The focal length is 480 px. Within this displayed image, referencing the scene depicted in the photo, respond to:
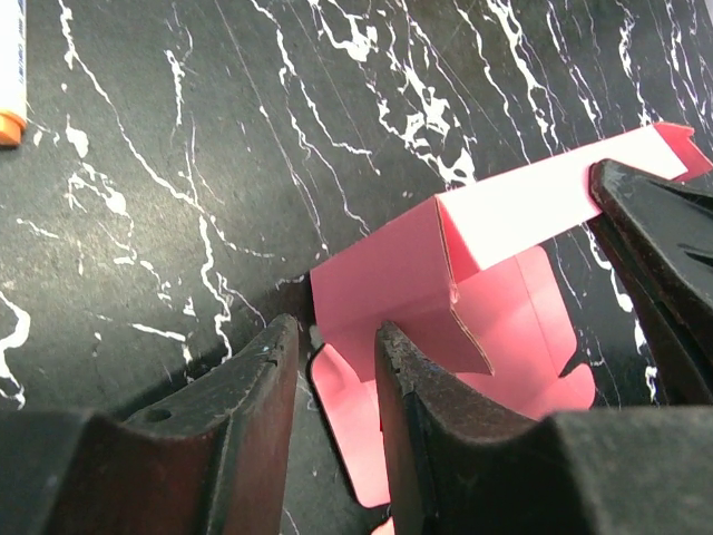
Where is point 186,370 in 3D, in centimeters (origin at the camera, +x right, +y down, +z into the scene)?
(-5.7, 3.4, 15.9)

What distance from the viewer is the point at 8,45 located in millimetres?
133

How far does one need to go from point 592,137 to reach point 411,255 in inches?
10.60

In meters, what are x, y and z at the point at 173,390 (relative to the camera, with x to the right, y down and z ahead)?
(-0.060, 0.040, 0.155)

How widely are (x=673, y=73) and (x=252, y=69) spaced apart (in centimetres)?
43.9

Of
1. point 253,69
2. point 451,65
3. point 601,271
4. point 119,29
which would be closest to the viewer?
point 119,29

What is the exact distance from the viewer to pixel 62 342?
0.14 metres

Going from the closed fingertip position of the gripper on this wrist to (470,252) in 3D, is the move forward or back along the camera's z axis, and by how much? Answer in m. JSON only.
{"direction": "back", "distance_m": 0.022}

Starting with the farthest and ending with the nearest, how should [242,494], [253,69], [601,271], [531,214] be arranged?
[601,271] > [253,69] > [531,214] > [242,494]

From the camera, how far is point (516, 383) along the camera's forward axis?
0.26 meters

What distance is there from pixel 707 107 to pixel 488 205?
19.90 inches

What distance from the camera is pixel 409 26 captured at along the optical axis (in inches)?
9.78

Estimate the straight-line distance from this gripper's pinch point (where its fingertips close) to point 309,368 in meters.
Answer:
0.04

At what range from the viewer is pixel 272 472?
9.6 cm

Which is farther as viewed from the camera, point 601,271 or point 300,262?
point 601,271

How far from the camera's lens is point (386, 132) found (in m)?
0.23

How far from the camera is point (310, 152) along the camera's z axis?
20.1cm

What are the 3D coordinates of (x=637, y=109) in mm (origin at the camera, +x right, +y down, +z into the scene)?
(229, -128, 397)

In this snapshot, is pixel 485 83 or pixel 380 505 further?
pixel 485 83

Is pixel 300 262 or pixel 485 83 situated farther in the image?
pixel 485 83

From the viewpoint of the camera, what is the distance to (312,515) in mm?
178

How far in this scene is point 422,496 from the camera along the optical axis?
6.6cm

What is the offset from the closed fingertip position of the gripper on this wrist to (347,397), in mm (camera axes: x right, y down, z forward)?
(3, 33, 43)

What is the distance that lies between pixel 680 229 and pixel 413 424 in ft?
0.42

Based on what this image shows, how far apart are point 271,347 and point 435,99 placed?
0.602ft

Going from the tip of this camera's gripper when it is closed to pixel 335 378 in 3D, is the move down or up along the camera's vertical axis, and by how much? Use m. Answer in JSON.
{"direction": "down", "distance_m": 0.025}

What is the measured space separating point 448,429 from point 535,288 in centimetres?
22.5
